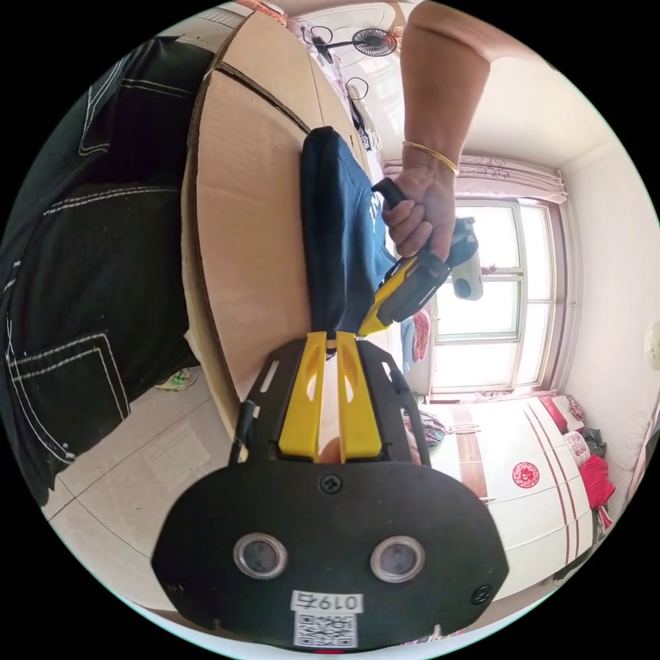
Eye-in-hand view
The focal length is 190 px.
Need the farther of point (x=441, y=330) and point (x=472, y=189) from the camera. Answer in a sentence.
In terms of distance to the camera, between point (x=441, y=330) and point (x=472, y=189) the larger belongs to point (x=441, y=330).
Need the farther of point (x=449, y=419) and point (x=436, y=316) from the camera. Answer in a sentence.
In terms of distance to the camera, between point (x=449, y=419) and point (x=436, y=316) the larger belongs to point (x=436, y=316).
What distance is point (x=450, y=359) from the camera at? Roughly is fine. Answer in a sentence.
Along the camera's viewing axis, point (x=450, y=359) is 3.4 metres out.
the depth at point (x=462, y=348)? Roughly is fine. Answer in a sentence.
The distance between the lens and point (x=462, y=348) is 3.2 metres.
How far from the camera would you say point (x=434, y=360) is? Roughly is fine. Answer in a sentence.
The distance between the camera and point (x=434, y=360) comes out to 3.3 metres.
